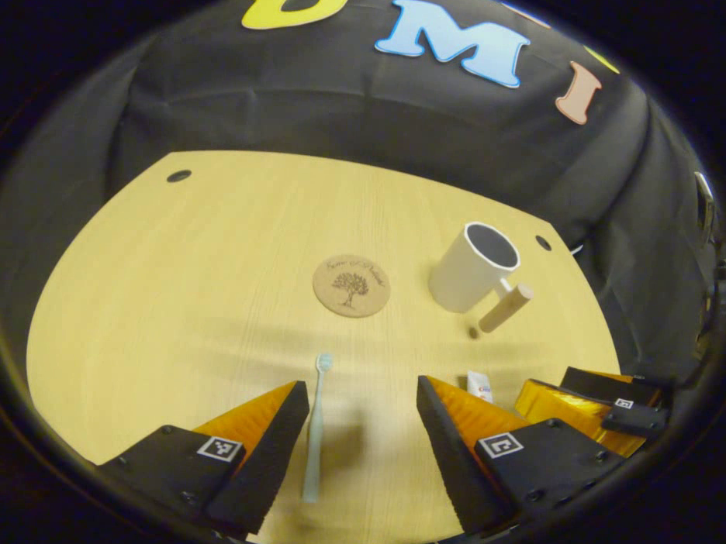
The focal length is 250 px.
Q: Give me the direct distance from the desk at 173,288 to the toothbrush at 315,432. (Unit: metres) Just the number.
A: 0.248
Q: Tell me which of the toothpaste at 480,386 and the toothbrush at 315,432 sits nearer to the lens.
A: toothbrush
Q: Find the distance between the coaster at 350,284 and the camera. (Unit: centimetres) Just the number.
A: 31.1
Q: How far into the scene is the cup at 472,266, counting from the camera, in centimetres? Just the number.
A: 27.3
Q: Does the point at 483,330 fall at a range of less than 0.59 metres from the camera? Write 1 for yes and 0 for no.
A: 1
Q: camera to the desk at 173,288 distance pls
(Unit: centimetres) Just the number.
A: 24.1
